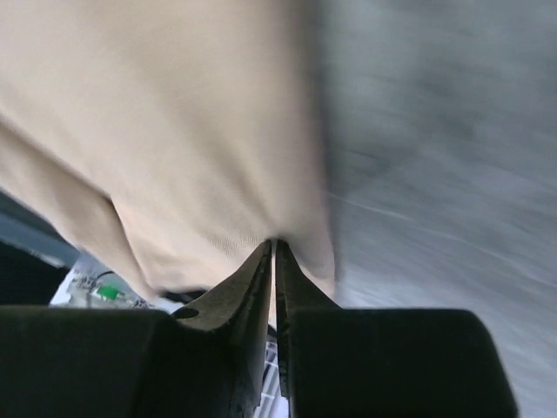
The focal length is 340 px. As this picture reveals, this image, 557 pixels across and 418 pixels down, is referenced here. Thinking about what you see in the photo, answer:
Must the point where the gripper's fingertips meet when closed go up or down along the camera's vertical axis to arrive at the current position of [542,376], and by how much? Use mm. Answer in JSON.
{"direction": "down", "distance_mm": 77}

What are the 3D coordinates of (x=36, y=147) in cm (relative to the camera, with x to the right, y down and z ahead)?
(-12.0, -2.9, 16.3)

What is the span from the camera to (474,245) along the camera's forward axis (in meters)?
0.100

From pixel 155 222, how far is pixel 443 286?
0.151 m

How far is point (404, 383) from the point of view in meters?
0.030

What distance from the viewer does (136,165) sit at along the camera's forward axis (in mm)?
140

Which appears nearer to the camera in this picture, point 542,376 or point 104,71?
point 104,71

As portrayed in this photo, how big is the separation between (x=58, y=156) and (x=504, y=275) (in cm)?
19.4

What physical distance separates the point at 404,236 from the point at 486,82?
6.2 cm

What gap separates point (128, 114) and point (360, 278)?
116mm

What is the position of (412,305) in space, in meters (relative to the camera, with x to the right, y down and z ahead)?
(0.061, 0.047, 0.164)

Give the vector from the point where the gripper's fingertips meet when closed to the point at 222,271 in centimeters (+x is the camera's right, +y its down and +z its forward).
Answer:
(-3.7, 2.4, 7.9)

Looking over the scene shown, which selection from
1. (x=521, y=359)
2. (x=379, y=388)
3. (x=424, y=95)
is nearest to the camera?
(x=379, y=388)

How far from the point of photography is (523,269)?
0.334 feet

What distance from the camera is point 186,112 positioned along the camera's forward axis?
3.78 inches

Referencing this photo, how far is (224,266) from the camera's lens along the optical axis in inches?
8.56

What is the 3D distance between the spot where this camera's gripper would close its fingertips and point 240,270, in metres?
0.042

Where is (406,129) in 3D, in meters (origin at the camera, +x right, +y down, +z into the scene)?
(0.025, -0.016, 0.071)

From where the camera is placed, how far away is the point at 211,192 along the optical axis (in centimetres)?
13.5

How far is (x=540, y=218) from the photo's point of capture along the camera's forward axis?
80 millimetres

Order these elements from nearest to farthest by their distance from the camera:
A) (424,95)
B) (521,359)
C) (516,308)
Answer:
(424,95)
(516,308)
(521,359)

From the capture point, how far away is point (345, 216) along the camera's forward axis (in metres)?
0.112

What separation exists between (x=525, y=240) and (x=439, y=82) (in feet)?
0.185

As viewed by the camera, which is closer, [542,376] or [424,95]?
[424,95]

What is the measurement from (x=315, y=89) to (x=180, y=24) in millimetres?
31

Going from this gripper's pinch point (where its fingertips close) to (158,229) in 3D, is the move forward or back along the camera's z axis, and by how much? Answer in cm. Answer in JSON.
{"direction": "forward", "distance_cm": 5.5}

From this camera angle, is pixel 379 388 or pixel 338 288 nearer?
pixel 379 388
